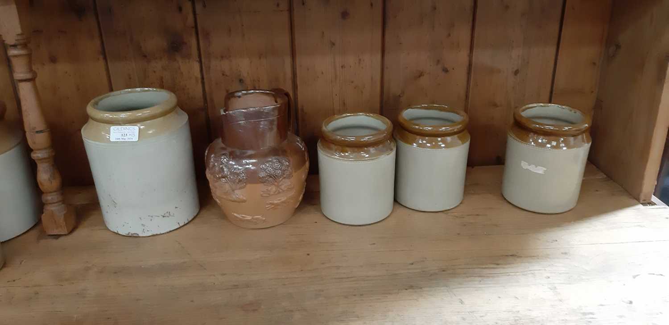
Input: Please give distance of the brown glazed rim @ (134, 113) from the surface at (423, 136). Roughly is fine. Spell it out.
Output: fifty centimetres
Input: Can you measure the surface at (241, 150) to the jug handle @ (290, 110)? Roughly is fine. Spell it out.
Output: thirteen centimetres
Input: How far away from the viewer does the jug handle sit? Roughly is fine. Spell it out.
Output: one hundred forty centimetres
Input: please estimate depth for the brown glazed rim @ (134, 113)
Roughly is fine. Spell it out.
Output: one hundred twenty-eight centimetres
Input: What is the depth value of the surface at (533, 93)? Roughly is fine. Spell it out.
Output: one hundred fifty-six centimetres
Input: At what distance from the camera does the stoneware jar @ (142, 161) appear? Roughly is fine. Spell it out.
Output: one hundred thirty centimetres
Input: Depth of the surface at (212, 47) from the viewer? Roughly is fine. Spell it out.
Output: one hundred forty-five centimetres
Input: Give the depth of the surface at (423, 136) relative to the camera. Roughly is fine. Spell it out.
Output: one hundred thirty-eight centimetres
